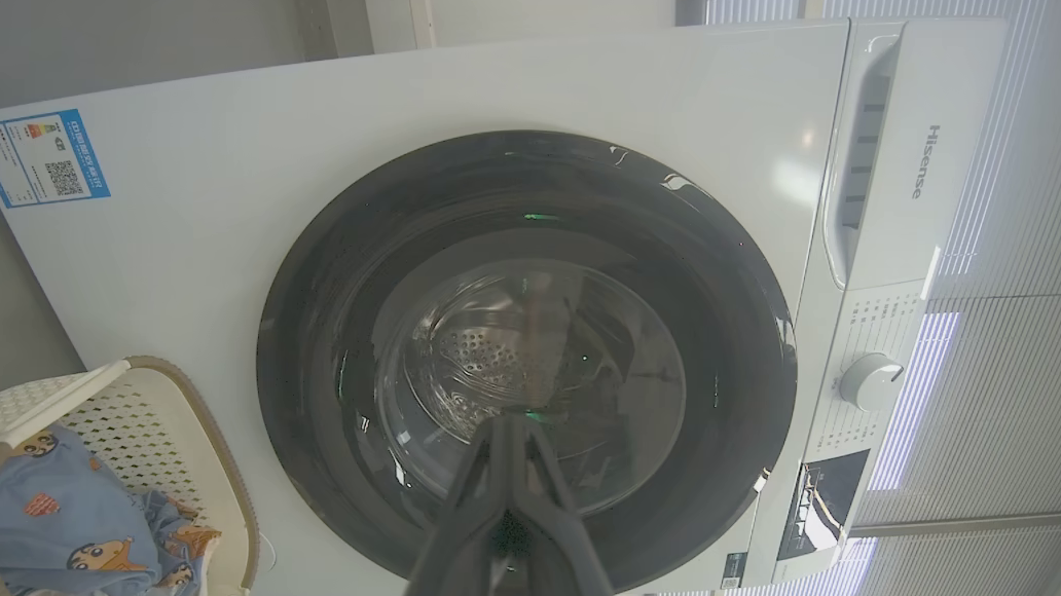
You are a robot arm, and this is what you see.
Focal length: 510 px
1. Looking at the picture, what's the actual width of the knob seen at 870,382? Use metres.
0.049
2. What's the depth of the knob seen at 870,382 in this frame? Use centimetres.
44.4
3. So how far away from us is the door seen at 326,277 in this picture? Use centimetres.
39.5
